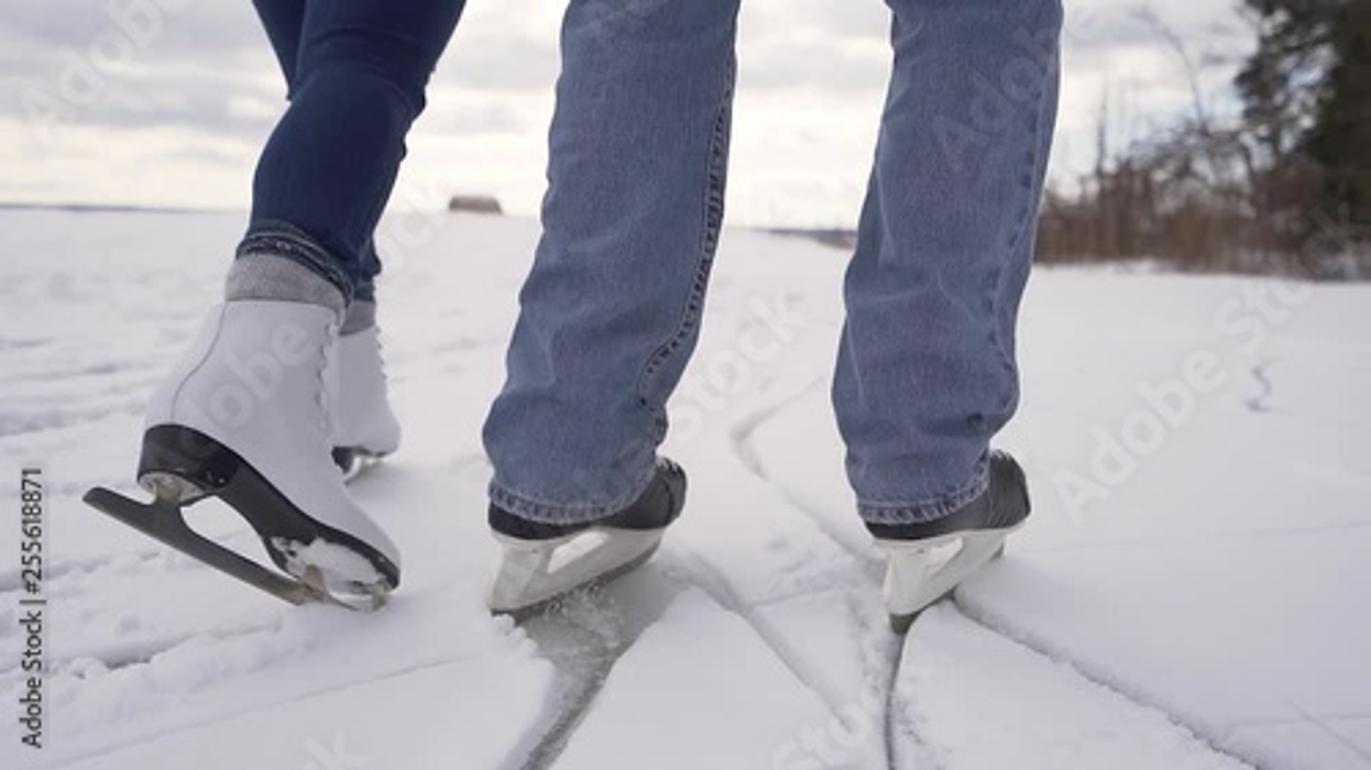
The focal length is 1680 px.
the skate blade at (212, 552) z-depth = 1.4 metres
